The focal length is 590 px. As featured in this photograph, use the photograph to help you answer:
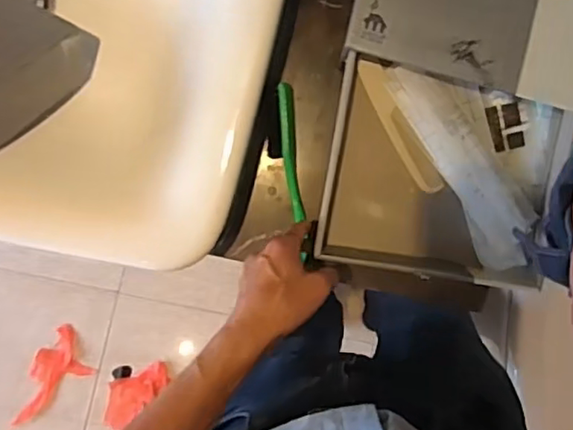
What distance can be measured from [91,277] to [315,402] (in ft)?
3.271

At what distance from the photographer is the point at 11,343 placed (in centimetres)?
144.1

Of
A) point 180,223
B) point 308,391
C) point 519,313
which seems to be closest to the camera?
point 308,391

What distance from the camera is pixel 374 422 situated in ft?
1.277

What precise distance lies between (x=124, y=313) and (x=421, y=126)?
3.349 ft

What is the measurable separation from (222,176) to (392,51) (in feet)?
0.662

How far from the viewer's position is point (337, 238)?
0.626 metres

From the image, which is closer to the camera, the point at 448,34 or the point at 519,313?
the point at 448,34

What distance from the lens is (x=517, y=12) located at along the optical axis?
532mm

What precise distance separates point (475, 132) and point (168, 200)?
311mm

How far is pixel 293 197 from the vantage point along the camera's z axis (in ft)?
2.199

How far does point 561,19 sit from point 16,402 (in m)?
1.373

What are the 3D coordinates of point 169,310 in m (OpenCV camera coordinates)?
(-0.254, 0.216, 1.444)

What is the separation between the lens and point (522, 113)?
584 millimetres

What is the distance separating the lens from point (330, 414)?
16.34 inches

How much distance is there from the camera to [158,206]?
1.958ft

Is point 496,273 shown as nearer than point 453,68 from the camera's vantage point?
No

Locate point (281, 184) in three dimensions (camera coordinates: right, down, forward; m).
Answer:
(-0.002, -0.035, 0.682)

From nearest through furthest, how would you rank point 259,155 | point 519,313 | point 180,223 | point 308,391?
1. point 308,391
2. point 180,223
3. point 259,155
4. point 519,313

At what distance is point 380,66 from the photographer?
59.5 centimetres

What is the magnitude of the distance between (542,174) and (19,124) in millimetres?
526

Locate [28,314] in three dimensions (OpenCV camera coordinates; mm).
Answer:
(-541, 212, 1430)

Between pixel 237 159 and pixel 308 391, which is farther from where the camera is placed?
pixel 237 159
